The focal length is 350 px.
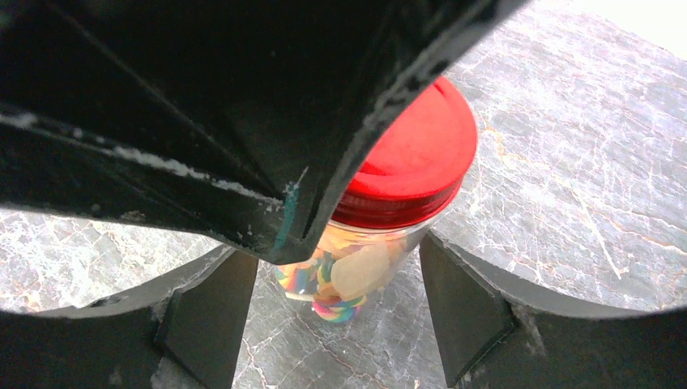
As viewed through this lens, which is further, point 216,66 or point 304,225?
point 304,225

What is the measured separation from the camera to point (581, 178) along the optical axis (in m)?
0.271

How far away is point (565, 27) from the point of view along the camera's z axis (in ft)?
1.321

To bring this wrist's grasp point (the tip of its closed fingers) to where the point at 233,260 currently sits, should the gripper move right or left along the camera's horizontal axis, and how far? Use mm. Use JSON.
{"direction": "left", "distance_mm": 33}

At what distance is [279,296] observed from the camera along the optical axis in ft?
0.630

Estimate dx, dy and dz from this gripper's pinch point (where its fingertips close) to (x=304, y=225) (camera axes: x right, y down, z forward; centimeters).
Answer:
(-0.6, -1.1, -7.7)

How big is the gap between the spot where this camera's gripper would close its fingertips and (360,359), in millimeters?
75

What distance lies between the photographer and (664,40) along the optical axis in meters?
0.405

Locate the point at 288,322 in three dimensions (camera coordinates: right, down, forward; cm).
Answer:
(-2.8, 6.7, 18.5)

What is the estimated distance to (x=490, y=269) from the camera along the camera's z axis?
0.098m

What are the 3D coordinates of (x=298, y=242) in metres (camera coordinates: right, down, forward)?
(-0.010, 0.010, 0.078)

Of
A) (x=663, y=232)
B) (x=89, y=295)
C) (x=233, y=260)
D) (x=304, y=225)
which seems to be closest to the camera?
(x=304, y=225)

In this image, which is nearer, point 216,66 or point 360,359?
point 216,66

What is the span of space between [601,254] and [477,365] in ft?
0.675

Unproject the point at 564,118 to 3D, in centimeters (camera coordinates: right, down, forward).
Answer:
(19.8, -6.8, 30.9)

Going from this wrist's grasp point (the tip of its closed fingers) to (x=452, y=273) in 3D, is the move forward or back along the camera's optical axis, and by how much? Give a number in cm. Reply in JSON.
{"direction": "back", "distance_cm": 4.6}

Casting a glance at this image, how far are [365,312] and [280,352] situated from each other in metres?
0.049

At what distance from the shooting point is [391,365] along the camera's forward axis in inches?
7.09

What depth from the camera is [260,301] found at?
0.189m

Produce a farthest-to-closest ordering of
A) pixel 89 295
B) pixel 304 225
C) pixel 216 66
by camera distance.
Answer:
pixel 89 295
pixel 304 225
pixel 216 66

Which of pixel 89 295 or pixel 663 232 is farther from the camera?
pixel 663 232

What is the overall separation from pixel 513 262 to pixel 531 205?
0.174 feet

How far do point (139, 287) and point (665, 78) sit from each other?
50.6 centimetres

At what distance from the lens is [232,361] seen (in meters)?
0.114

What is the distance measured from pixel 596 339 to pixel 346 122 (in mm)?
45

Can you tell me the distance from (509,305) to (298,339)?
135mm

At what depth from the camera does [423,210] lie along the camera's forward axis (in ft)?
0.313
